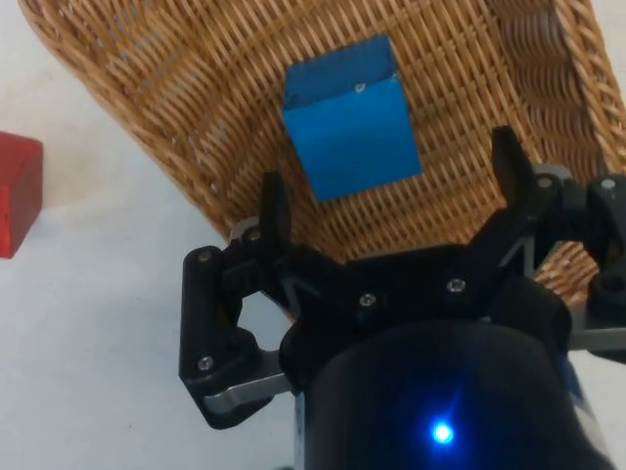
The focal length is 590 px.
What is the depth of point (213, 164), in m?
0.284
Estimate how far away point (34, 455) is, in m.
0.528
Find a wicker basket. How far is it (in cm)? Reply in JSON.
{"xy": [176, 88], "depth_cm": 27.3}
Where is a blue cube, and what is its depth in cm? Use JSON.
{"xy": [349, 121], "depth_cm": 24.8}
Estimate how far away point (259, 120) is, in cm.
30.9
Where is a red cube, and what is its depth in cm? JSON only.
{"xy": [17, 191], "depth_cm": 30.5}
